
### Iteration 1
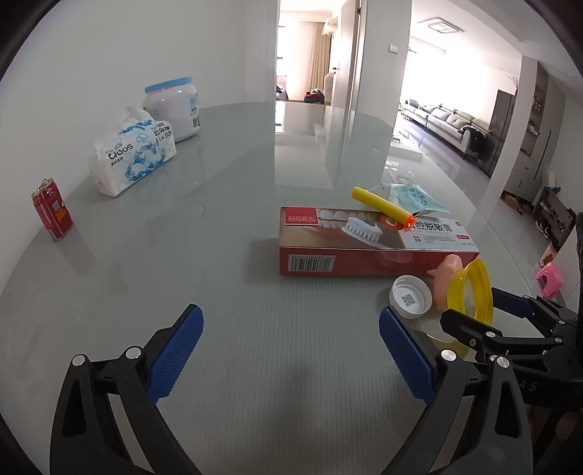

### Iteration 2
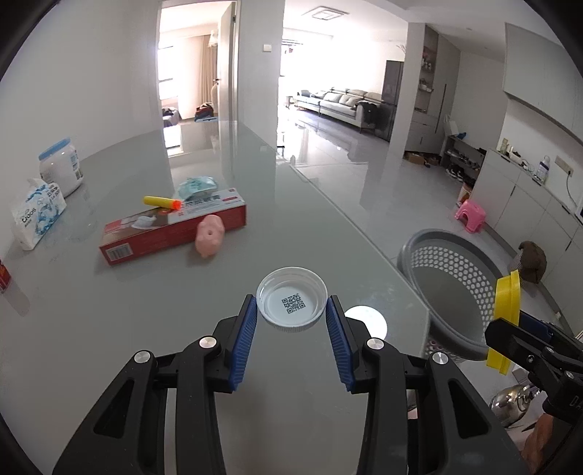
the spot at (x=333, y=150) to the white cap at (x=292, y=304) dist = 322.1 cm
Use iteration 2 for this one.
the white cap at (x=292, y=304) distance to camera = 12.5 cm
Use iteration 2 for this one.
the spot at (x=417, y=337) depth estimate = 19.3 cm
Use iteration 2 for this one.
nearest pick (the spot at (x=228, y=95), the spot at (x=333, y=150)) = The spot at (x=228, y=95)
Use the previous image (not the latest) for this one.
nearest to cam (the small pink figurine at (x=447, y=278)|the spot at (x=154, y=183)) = The small pink figurine at (x=447, y=278)
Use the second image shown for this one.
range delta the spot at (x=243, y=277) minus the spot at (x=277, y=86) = -160.5 cm
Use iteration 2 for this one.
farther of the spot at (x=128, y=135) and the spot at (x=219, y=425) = The spot at (x=128, y=135)
